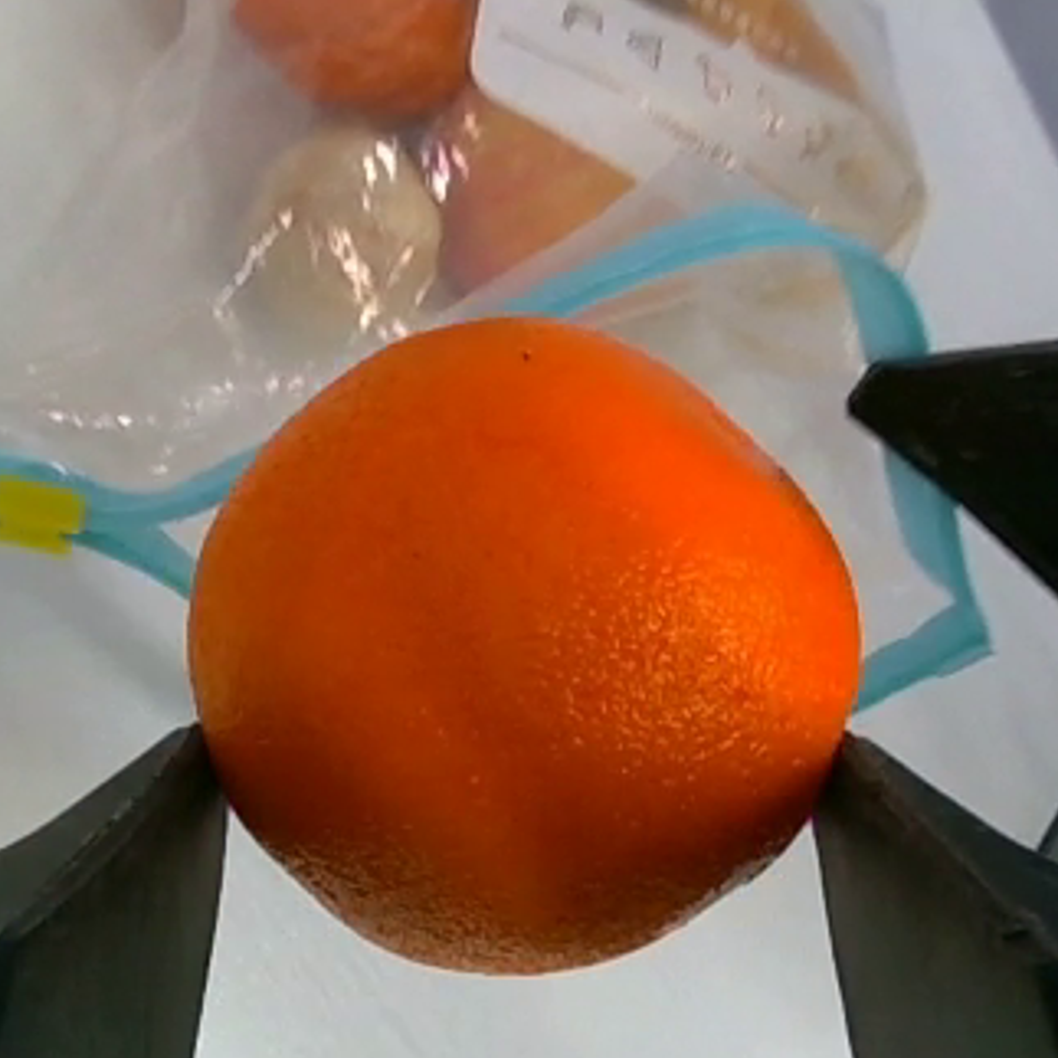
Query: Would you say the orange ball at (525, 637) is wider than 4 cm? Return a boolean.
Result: true
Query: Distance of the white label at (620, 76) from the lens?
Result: 261 mm
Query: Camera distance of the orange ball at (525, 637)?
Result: 118 mm
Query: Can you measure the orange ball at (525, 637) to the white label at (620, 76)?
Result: 182 mm
